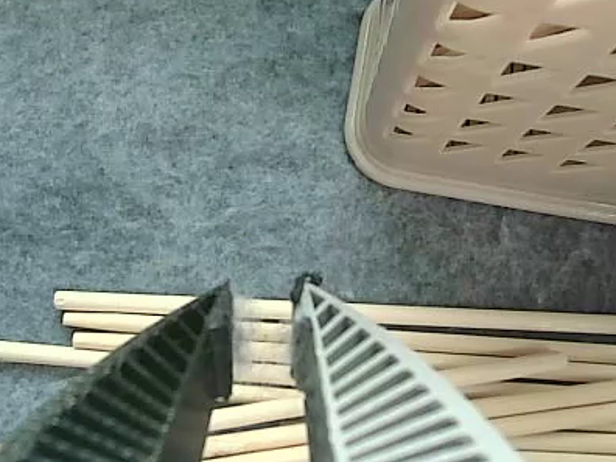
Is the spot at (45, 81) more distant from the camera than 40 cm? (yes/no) No
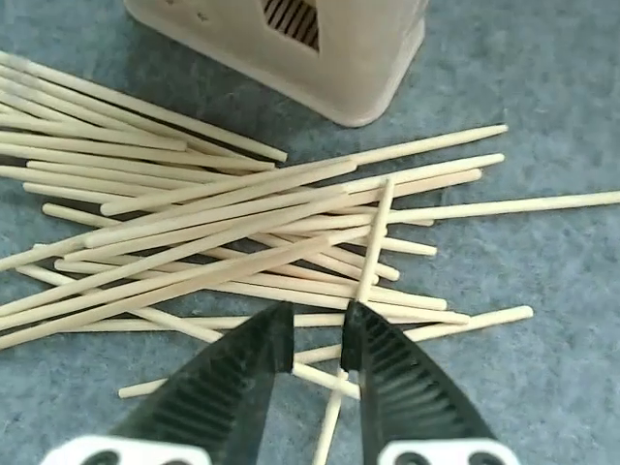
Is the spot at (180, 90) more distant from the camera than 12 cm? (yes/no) Yes
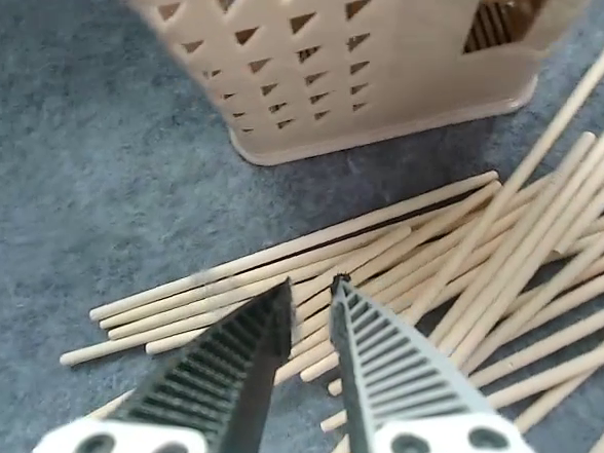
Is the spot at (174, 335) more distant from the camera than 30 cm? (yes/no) No
